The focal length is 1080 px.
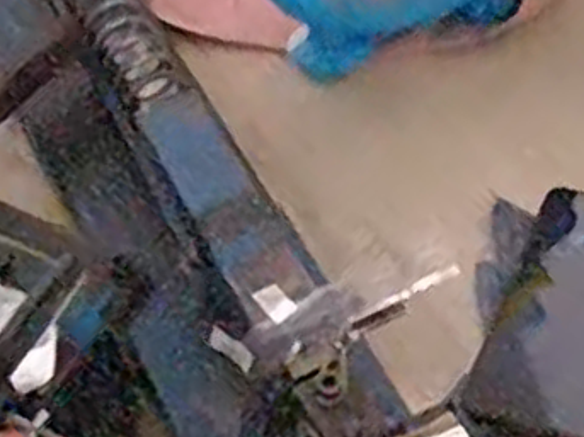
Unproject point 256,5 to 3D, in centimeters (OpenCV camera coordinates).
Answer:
(-2.5, -15.2, 76.8)

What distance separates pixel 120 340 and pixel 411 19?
12.32 inches

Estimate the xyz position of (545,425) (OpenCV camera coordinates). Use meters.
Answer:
(0.126, 0.104, 0.531)

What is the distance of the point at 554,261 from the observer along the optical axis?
583mm

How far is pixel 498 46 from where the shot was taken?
2.331 ft

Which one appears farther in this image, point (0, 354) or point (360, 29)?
point (360, 29)

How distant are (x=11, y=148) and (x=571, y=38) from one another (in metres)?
0.369

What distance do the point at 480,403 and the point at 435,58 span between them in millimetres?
265

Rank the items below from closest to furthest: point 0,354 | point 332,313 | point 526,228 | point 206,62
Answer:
point 332,313 → point 0,354 → point 526,228 → point 206,62

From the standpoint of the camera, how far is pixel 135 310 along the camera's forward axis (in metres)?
0.534

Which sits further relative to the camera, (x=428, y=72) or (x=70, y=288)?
(x=428, y=72)

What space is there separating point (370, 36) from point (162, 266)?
0.850ft

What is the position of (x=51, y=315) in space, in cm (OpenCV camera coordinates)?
(-10.4, 4.2, 47.9)

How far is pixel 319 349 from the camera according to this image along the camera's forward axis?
39.6 centimetres

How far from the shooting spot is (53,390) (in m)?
0.513

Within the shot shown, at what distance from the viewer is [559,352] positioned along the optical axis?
55.2cm

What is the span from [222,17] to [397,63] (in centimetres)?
13.5

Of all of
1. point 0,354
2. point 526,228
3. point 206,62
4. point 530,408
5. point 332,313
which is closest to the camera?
point 332,313

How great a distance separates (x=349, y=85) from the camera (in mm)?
713

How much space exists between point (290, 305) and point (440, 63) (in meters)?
0.352

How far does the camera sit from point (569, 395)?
0.538 m

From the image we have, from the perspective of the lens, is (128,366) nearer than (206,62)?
Yes

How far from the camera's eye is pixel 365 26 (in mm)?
713
